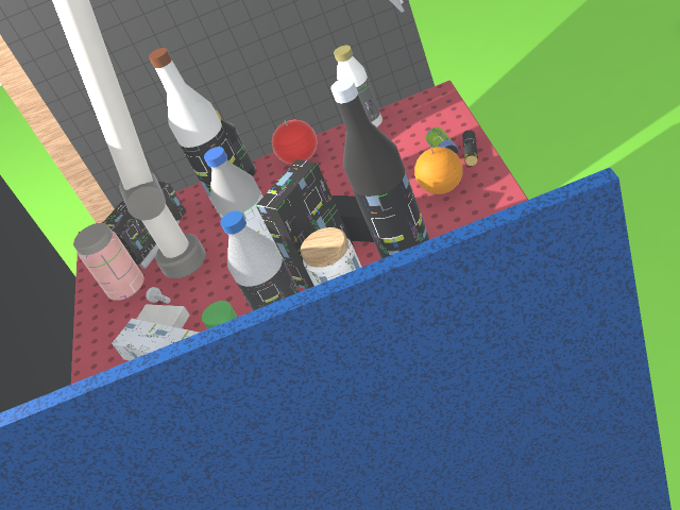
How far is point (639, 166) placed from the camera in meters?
2.236

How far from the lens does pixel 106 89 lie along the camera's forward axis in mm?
1232

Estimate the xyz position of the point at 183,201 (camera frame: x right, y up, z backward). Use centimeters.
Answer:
(-28.0, 9.6, -159.3)

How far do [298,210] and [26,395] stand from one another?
490 mm

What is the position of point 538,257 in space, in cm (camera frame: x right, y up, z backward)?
(19.7, -0.3, -87.8)

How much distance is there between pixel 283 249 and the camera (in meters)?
1.263

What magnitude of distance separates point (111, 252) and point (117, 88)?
0.881 feet

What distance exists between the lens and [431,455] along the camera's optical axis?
103.5 cm

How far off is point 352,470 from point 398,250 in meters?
0.337

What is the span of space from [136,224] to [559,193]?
0.830 m

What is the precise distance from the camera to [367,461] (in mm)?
1018

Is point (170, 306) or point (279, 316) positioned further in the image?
point (170, 306)

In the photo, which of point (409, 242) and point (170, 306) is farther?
point (170, 306)

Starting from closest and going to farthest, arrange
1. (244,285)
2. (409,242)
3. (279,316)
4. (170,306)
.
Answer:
(279,316) < (244,285) < (409,242) < (170,306)

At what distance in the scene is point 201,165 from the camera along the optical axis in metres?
1.441

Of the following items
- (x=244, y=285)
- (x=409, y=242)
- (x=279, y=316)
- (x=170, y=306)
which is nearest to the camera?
(x=279, y=316)

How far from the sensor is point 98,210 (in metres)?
2.721

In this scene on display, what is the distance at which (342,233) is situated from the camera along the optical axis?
1196mm

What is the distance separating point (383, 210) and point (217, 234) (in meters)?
0.400

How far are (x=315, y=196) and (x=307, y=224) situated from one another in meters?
0.042

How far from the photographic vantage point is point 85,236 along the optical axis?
138.7 centimetres

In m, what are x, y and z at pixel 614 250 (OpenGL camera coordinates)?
(0.279, 0.005, -0.893)
